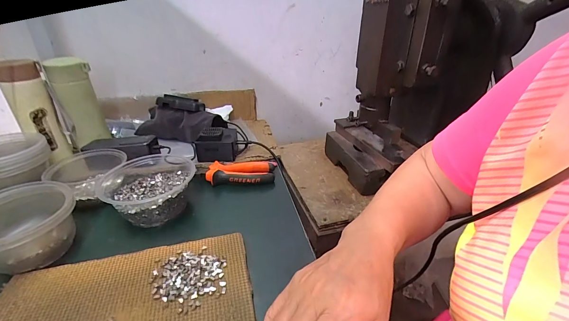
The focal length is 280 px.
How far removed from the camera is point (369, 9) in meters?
0.443

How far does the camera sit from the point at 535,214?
0.615 ft

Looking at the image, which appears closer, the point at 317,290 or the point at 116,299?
the point at 317,290

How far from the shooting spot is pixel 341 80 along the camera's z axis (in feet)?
2.517

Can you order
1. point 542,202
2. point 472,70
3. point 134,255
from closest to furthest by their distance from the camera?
point 542,202
point 134,255
point 472,70

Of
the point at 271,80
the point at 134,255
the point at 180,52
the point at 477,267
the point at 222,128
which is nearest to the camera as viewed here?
the point at 477,267

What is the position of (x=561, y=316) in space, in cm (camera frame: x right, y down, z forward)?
(15.3, 8.6, 15.5)

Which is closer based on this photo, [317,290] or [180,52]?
[317,290]

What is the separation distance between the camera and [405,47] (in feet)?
1.332

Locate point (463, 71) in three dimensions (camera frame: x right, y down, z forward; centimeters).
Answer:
(29.2, -14.4, 45.7)

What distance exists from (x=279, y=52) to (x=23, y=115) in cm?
54.1

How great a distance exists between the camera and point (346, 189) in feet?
1.713

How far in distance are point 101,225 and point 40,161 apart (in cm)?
17.9

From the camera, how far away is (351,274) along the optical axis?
21.9cm

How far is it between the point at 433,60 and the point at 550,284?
32.4 cm

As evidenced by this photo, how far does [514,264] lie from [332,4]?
67.9 centimetres

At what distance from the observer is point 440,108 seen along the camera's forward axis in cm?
49.5

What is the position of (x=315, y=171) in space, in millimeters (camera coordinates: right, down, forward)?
(65, 23, 586)

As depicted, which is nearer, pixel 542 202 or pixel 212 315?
pixel 542 202

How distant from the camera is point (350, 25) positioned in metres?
0.793

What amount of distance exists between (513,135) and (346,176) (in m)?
0.356

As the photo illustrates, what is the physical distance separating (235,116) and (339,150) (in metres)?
0.317

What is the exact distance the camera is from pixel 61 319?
283mm
